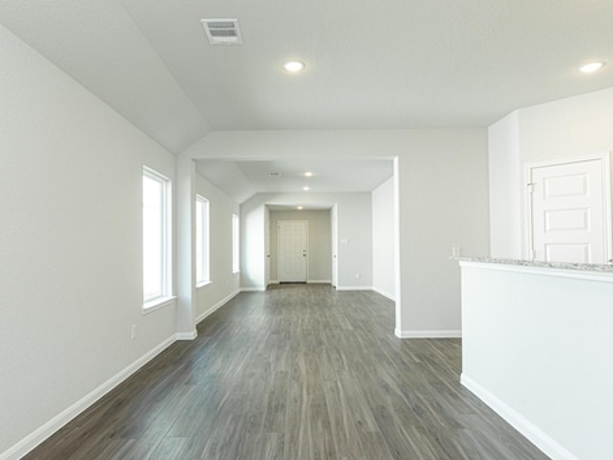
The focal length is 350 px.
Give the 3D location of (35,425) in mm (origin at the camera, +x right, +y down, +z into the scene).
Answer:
(-1568, 1131, 1882)

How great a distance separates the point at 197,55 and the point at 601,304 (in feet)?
9.56

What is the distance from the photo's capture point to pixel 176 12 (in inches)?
85.1

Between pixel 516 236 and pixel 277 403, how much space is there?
10.4 feet

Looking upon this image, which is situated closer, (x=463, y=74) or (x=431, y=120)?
(x=463, y=74)

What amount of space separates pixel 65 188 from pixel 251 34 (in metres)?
1.61

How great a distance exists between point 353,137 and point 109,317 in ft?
10.9

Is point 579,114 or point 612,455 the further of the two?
point 579,114

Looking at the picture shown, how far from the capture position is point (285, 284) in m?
10.4

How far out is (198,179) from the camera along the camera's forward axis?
5.43 metres

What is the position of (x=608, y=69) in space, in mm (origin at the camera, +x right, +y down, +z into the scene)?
(2507, -1322, 3080)

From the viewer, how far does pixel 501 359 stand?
93.5 inches

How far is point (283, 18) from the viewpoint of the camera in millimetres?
2261

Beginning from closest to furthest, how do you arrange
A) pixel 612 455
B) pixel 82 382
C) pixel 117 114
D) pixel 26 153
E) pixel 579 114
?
pixel 612 455
pixel 26 153
pixel 82 382
pixel 117 114
pixel 579 114

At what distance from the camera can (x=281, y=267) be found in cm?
1082

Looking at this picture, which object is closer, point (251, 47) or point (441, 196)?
point (251, 47)

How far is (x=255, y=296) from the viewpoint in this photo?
8076 millimetres

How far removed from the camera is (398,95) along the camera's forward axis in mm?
3474

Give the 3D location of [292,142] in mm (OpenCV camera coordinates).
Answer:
(-191, -1073, 4386)

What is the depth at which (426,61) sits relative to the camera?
2855 mm

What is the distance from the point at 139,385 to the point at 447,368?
2.74m

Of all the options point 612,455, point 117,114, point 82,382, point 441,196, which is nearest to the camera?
point 612,455

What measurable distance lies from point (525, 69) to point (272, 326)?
13.3 feet
